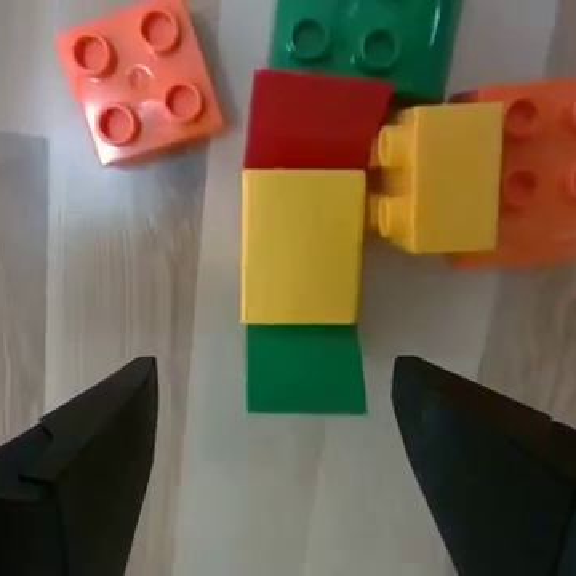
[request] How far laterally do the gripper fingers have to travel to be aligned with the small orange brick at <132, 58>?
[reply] Just about 3.2cm to the left.
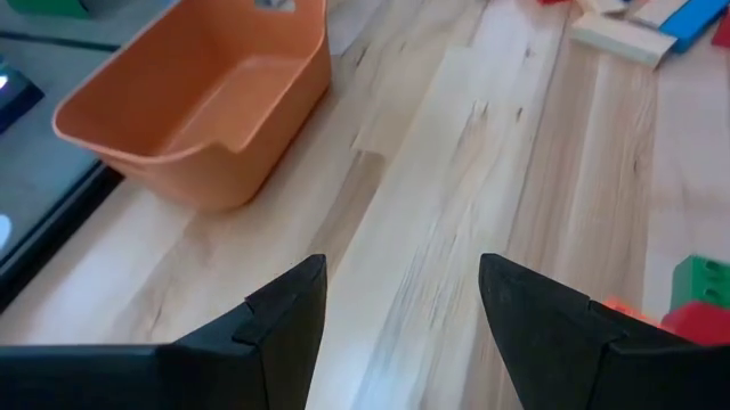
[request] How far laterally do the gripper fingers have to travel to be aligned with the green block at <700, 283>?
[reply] Just about 15.9cm to the right.
